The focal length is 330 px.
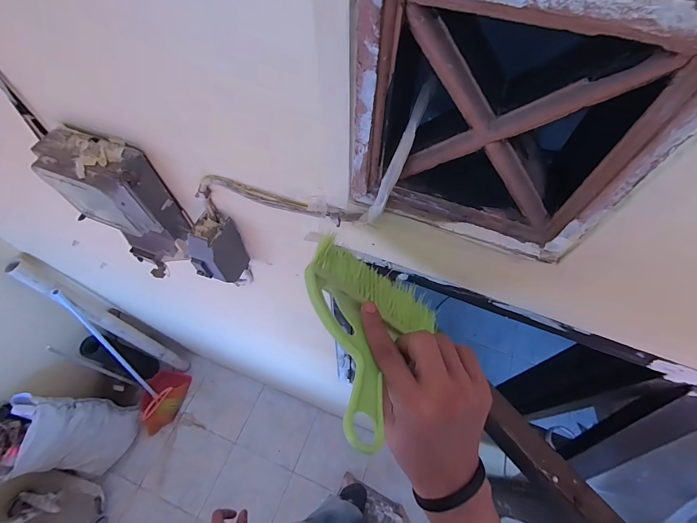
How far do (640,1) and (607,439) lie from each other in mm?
584

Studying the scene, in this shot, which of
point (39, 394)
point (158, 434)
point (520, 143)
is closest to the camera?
point (520, 143)

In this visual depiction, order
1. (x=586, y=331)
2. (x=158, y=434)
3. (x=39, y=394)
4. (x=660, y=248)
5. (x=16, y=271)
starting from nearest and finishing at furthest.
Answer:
(x=660, y=248) → (x=586, y=331) → (x=16, y=271) → (x=39, y=394) → (x=158, y=434)

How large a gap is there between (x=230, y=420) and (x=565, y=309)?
8.066 ft

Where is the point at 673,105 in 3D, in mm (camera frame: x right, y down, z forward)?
(180, -86, 185)

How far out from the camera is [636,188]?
0.23m

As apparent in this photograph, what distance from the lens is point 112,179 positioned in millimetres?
397

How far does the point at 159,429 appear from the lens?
231.9cm

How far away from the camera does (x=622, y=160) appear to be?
0.22 meters

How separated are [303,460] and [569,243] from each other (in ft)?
7.72

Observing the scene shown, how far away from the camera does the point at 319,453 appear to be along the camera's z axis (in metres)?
2.17

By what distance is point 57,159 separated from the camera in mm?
405

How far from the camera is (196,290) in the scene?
2190mm

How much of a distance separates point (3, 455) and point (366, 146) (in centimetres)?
246.5

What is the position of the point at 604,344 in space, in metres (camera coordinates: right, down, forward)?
(0.300, 0.098, 0.392)

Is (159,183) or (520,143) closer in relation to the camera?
(520,143)

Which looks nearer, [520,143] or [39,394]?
[520,143]

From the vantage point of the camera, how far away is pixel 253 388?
2.40 meters

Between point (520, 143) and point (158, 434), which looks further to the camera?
point (158, 434)

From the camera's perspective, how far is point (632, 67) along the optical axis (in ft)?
0.61

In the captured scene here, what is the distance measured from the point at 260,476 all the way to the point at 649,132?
8.617 feet

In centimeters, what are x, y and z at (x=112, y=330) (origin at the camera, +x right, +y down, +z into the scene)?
(-146.2, 42.5, 207.3)

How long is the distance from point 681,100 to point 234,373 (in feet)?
8.52
